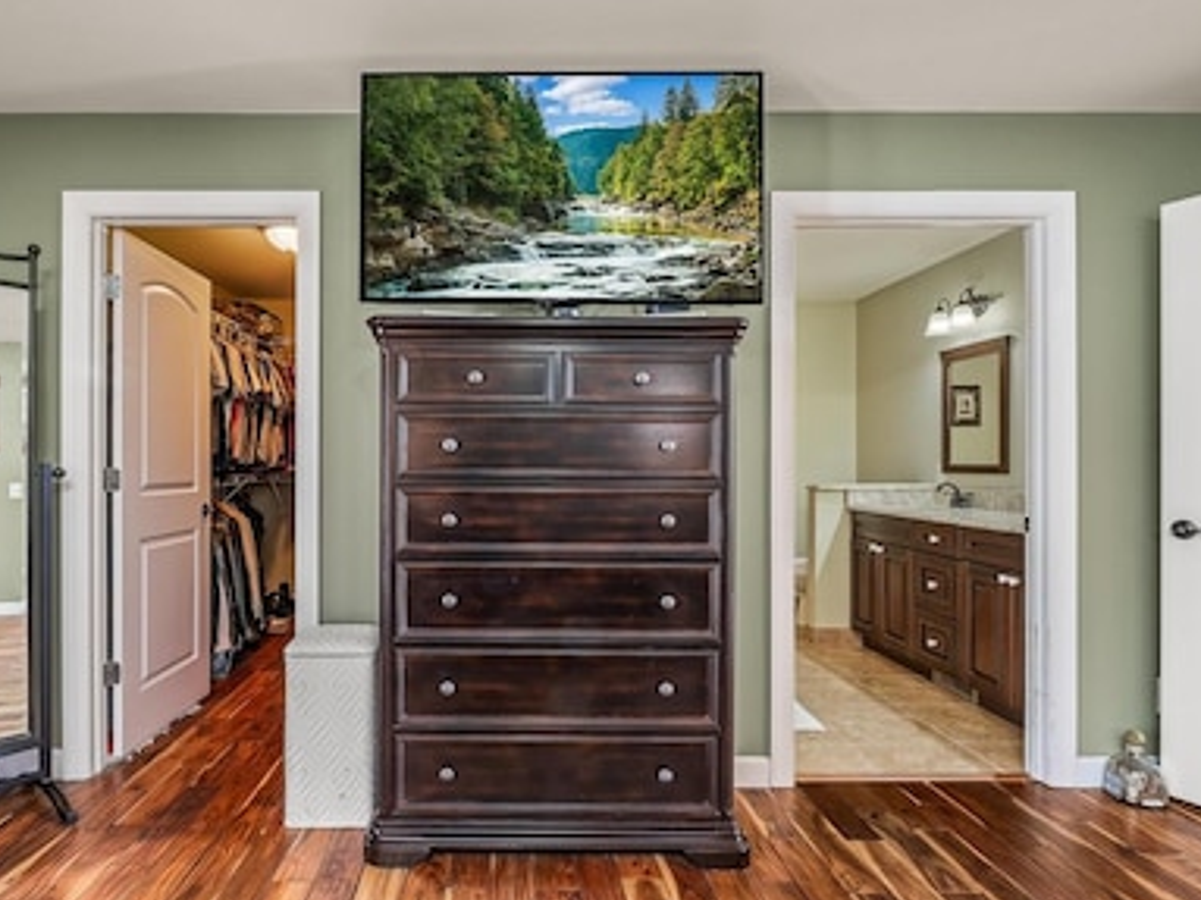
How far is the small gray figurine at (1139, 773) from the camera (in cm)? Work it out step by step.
Edges: (1135, 729), (1135, 806)
Actual span ≈ 26.2 cm
Span in the image = 806 − 729 = 77 px
Focal length ≈ 840 px
Depth = focal length × actual span ÷ span in the image = 840 × 26.2 ÷ 77 = 285.8 cm
